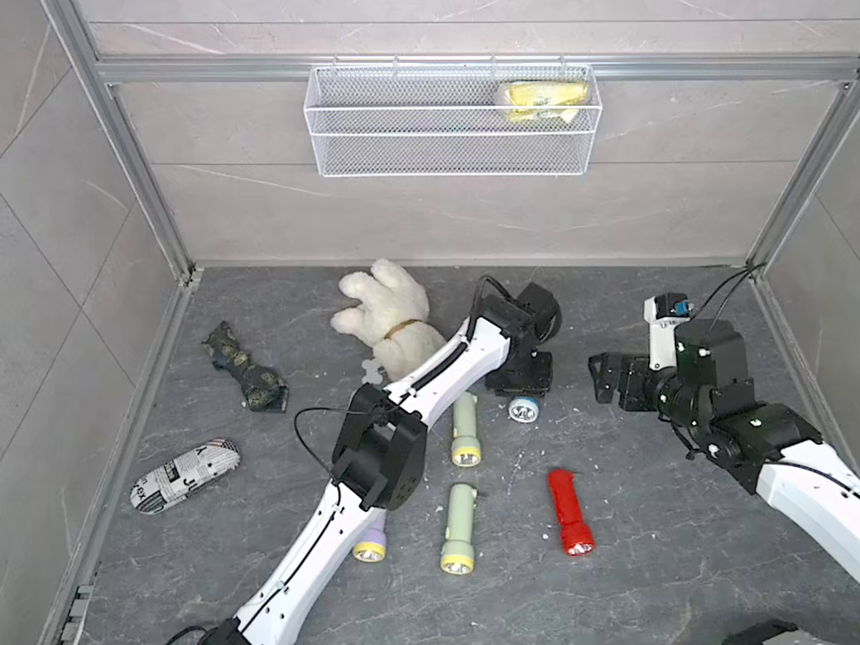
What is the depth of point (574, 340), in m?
1.115
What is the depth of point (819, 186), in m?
1.092
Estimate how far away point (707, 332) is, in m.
0.624
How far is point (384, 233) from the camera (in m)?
1.209
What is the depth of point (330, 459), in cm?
71.1
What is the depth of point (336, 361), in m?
1.083
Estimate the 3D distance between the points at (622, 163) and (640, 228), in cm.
17.9
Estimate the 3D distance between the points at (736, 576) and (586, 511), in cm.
21.7
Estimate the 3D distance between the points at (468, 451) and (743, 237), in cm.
74.6
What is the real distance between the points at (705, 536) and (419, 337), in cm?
52.3
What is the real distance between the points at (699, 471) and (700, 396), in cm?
39.3
